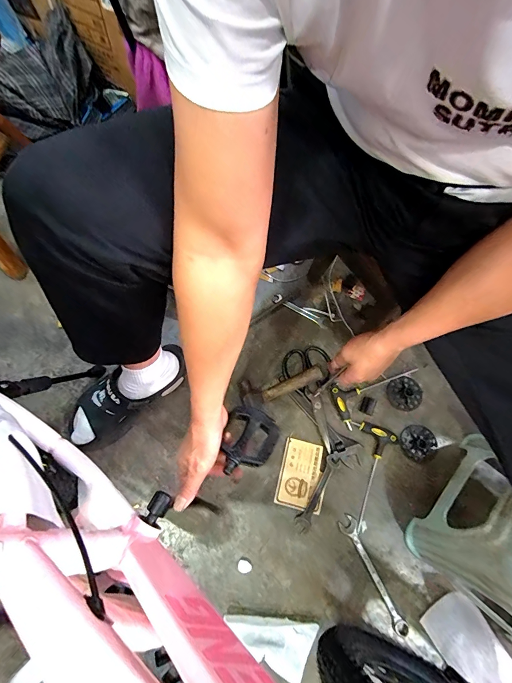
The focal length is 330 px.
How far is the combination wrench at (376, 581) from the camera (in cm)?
62.1
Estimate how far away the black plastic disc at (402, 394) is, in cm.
72.7
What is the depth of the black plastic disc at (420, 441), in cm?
69.4
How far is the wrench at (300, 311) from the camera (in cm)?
78.3
